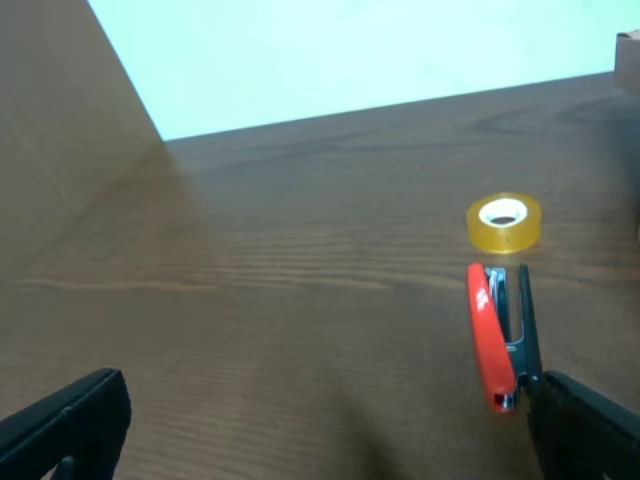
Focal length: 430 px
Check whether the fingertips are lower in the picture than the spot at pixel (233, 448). No.
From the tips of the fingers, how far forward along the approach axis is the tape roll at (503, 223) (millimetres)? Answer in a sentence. It's 246mm.
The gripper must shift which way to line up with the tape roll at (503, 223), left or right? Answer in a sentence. Pretty sure it's right.
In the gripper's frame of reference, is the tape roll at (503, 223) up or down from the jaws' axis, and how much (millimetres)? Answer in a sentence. Move 67mm down.
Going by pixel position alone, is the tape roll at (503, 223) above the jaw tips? Yes.
